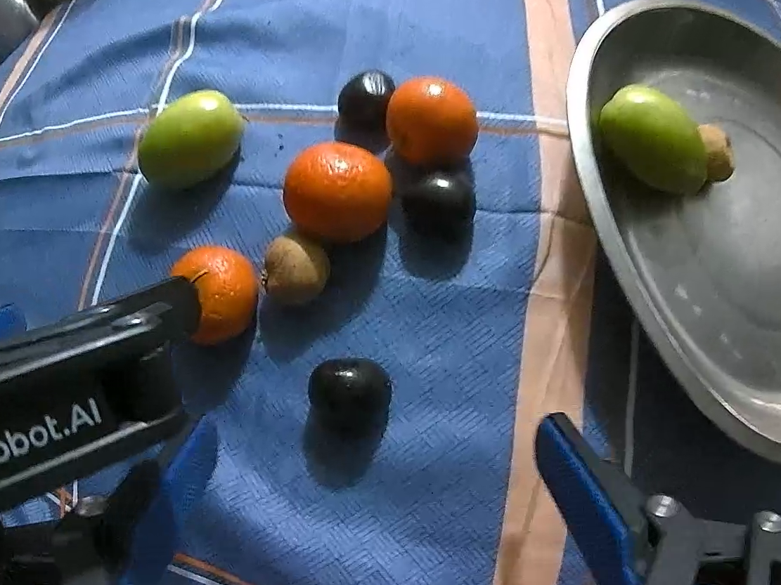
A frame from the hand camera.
- Left or right: which way does the brown kiwi travel to reach the small brown fruit at <717, 152> in this shot?
- Right.
- What horizontal direction, left or right, takes the green mango to the brown kiwi in this picture?
- Left.
- Which direction in the image, down or up, should the small brown fruit at <717, 152> be moved toward the brown kiwi?
- Down.
- The green mango is the goal: which vertical direction on screen gets the brown kiwi there?
- Up.
- I need to know whether the brown kiwi is too wide for fingers that open to 0.049 metres. Is it? Write 1 for yes and 0 for no.
- 0
